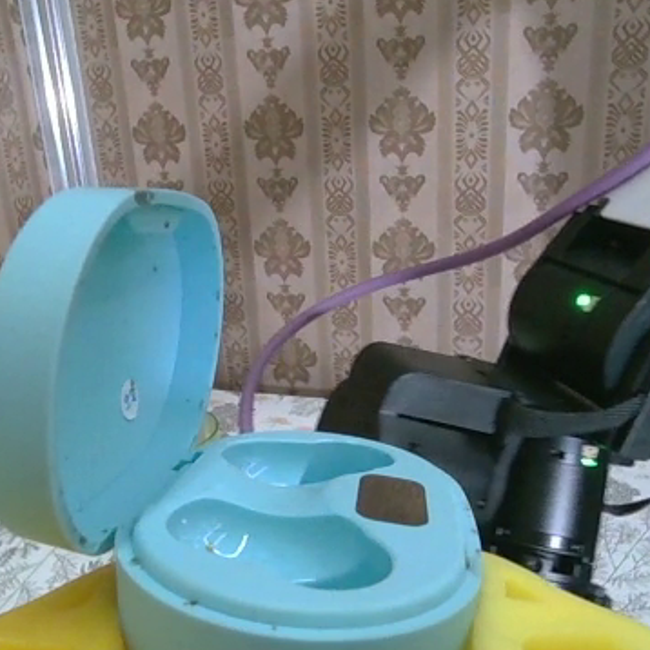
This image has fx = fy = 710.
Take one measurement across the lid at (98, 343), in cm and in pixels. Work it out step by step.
Real span ≈ 4.0 cm
Edge pixels: (65, 546), (124, 190)
Span in pixels = √((124 − 65)² + (546 − 190)²) = 361 px
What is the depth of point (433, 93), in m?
0.71
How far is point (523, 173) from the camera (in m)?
0.71
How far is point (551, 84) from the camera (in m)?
0.68
